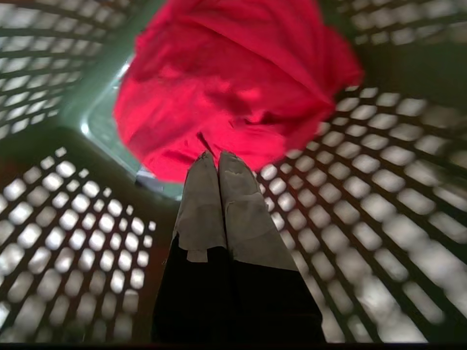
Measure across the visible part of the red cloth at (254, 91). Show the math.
True size: about 23.8 cm
Edge pixels: (119, 91), (338, 91)
Apparent size = 338 - 119 = 219 px
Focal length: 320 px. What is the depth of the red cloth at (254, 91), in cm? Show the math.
Distance = focal length * true size / apparent size = 320 * 23.8 / 219 = 34.8 cm
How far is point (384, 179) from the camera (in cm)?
25.9
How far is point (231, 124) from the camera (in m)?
0.342
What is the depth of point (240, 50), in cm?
32.7
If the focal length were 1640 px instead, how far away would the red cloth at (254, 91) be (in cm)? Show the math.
Distance = focal length * true size / apparent size = 1640 * 23.8 / 219 = 178.2 cm
